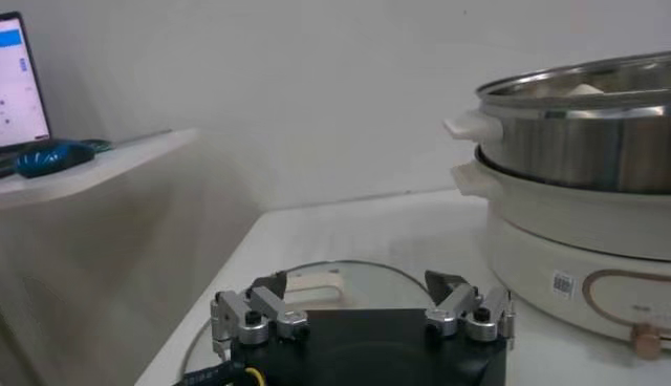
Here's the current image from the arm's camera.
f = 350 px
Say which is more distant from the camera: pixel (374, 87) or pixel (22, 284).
pixel (22, 284)

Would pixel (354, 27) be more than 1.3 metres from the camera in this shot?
No.

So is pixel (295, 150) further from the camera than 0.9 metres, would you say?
No.

